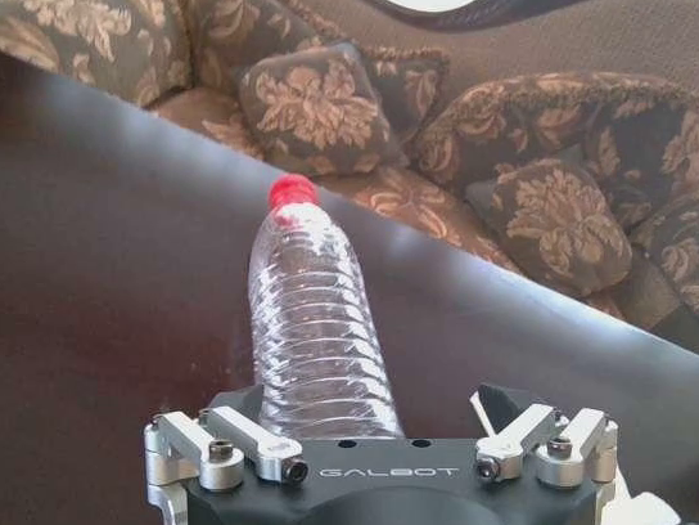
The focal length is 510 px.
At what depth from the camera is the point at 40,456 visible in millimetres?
201

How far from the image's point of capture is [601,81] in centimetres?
129.2

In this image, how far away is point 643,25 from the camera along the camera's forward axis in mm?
1361

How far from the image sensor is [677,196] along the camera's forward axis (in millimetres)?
1328

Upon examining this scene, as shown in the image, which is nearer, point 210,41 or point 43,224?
point 43,224

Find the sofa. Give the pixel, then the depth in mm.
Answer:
(537, 133), 1314 mm

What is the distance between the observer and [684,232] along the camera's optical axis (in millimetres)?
1280

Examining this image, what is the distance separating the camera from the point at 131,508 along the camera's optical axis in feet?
0.653

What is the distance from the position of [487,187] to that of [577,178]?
0.775ft

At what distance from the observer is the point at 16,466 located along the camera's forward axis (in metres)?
0.195

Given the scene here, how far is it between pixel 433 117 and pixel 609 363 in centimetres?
109.8

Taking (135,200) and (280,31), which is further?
(280,31)

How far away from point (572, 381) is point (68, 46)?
38.79 inches

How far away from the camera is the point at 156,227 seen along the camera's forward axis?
317mm

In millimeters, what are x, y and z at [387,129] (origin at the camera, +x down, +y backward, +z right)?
(-323, -1242, 91)

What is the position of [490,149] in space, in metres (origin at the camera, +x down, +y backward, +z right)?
(-0.291, -1.322, 0.364)

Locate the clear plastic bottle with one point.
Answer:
(315, 318)

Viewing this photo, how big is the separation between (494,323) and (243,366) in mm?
197

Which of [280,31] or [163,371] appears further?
[280,31]
